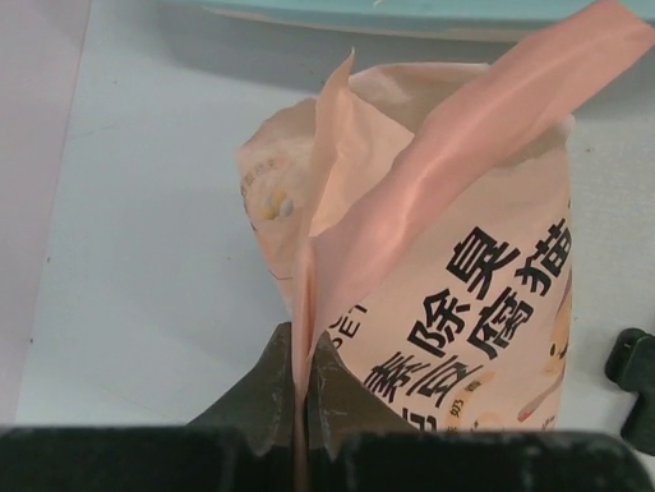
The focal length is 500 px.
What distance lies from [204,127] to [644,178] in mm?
344

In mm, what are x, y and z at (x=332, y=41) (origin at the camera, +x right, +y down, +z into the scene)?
(4, -165, 408)

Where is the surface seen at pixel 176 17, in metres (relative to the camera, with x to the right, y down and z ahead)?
(-0.143, -0.216, 0.472)

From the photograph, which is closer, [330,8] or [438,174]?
[438,174]

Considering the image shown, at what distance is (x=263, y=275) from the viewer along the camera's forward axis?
0.42 m

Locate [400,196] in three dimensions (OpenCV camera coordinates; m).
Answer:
(0.014, -0.009, 0.094)

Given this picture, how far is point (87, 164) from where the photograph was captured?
508 millimetres

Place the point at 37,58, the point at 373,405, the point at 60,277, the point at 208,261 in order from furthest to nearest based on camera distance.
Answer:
1. the point at 60,277
2. the point at 37,58
3. the point at 208,261
4. the point at 373,405

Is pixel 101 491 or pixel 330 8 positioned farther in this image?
pixel 330 8

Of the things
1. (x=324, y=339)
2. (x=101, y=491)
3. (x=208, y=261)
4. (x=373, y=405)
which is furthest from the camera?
(x=208, y=261)

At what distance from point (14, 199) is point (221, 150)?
0.22 meters

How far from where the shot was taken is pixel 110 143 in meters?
0.50

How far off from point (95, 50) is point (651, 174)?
1.670ft

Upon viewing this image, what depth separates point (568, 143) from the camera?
338mm

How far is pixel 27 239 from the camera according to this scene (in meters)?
0.50

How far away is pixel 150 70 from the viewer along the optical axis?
18.95 inches

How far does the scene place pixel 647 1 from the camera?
0.782ft

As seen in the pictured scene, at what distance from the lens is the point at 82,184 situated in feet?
1.67

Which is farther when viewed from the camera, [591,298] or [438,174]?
[591,298]

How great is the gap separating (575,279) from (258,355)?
0.25m

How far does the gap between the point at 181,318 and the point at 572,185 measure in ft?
1.10

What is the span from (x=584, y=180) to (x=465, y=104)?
0.28 metres

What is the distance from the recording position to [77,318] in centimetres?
50.2
